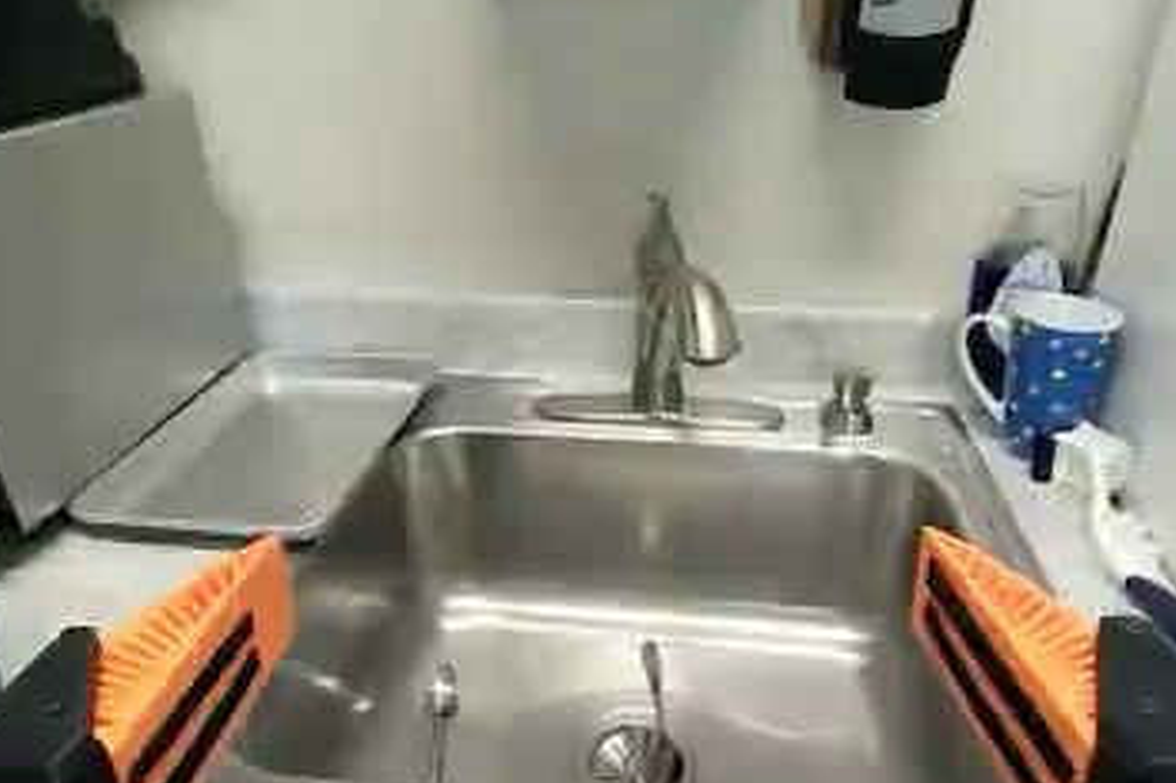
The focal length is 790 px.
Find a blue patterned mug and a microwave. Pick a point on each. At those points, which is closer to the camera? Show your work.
Blue patterned mug: pixel (1057, 341), depth ~ 64.6 cm
Microwave: pixel (1, 308), depth ~ 55.6 cm
Comparison: 55.6 < 64.6
Closer: microwave
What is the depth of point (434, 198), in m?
0.83
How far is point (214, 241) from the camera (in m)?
0.80
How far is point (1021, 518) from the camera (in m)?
0.63
